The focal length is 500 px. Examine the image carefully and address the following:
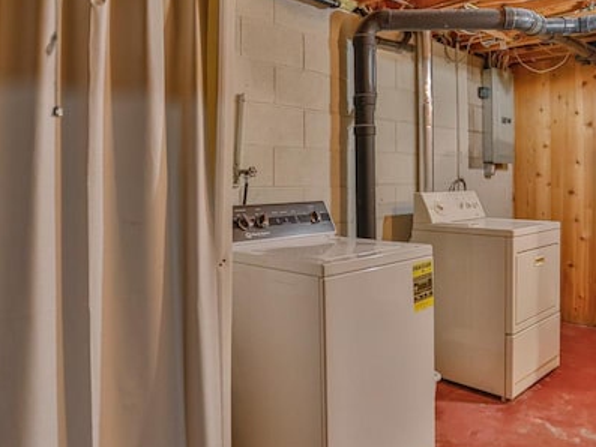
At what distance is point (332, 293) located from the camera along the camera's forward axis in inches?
67.5

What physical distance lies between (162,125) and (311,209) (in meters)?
1.26

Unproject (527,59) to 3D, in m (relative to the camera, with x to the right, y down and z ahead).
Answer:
(1.90, -1.36, 3.98)

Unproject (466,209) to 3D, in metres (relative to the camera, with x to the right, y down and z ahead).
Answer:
(1.10, -0.09, 3.21)

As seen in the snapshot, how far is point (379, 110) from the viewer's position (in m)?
3.17

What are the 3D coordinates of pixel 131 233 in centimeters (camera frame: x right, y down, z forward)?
(-45, 3, 139)

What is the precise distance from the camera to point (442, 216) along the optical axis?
119 inches

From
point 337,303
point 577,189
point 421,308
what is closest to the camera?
point 337,303

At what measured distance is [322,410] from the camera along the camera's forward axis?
1752 millimetres

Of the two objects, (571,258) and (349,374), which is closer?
(349,374)

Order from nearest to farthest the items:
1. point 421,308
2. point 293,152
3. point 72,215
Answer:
point 72,215 → point 421,308 → point 293,152

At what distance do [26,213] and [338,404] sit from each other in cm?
115

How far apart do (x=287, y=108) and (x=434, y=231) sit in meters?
1.13

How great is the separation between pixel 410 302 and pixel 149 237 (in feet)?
3.54

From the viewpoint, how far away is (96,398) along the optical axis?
1.32 meters

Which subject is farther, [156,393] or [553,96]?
[553,96]

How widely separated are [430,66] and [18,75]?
2.71 meters

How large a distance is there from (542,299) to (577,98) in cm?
185

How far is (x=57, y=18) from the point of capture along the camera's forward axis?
1.21 meters

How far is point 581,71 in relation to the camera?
3727 millimetres

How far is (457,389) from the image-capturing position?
2887 mm

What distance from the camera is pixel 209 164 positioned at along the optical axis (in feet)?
4.85

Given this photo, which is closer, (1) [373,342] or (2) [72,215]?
(2) [72,215]
